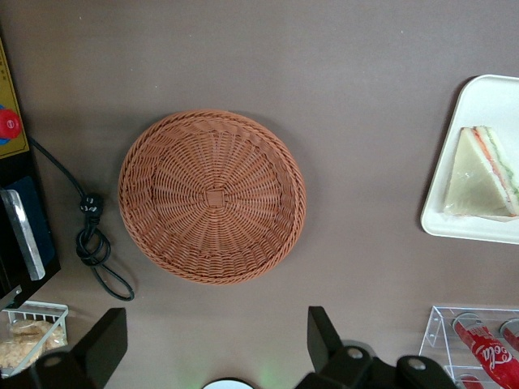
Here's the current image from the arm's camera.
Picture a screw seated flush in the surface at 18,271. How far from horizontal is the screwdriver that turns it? 3°
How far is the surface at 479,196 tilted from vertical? 16°
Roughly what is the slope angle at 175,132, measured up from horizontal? 52°
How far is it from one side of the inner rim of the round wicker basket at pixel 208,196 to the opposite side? 27.2 cm
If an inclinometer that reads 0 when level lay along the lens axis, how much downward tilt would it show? 70°
